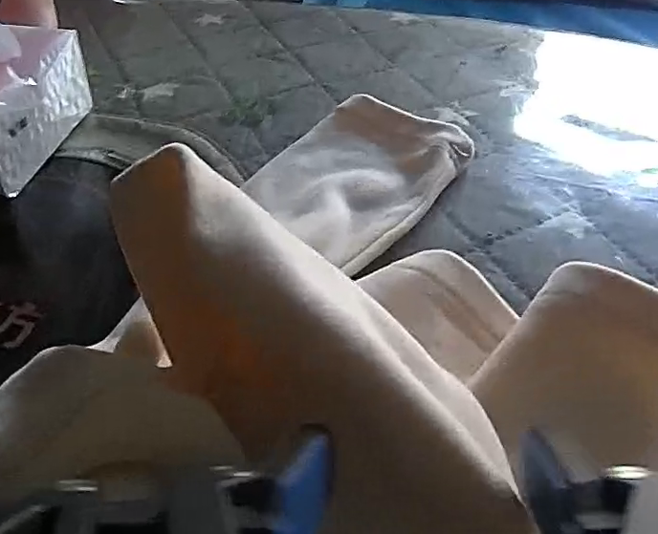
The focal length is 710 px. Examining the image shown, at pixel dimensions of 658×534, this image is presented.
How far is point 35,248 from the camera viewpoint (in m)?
0.31

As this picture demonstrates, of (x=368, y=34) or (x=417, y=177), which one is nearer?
(x=417, y=177)

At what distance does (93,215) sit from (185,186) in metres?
0.16

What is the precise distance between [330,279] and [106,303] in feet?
0.46

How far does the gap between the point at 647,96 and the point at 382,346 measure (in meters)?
0.31

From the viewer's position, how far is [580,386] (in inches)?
7.86

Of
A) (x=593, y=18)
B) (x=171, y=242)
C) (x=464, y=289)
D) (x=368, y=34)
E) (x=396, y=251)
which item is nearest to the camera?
(x=171, y=242)

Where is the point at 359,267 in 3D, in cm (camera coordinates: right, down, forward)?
(1.2, 0.0, 27.5)

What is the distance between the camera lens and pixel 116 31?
1.616ft

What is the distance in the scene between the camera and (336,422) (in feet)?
0.52

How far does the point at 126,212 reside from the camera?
200 millimetres

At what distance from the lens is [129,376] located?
18.2 cm

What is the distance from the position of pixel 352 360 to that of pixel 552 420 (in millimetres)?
74

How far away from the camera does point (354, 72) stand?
0.42m

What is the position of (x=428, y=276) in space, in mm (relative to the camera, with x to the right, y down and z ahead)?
(34, 3, 244)

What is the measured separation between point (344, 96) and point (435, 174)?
95 millimetres

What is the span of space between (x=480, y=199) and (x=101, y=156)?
199 mm

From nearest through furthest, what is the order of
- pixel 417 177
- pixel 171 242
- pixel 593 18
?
pixel 171 242 < pixel 417 177 < pixel 593 18

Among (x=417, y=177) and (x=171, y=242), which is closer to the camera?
(x=171, y=242)

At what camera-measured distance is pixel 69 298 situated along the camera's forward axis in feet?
0.94

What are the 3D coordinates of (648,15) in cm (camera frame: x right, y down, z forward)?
(65.6, -53.4, 131.2)

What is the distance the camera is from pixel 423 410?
15.4 cm

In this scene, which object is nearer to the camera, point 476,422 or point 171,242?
point 476,422
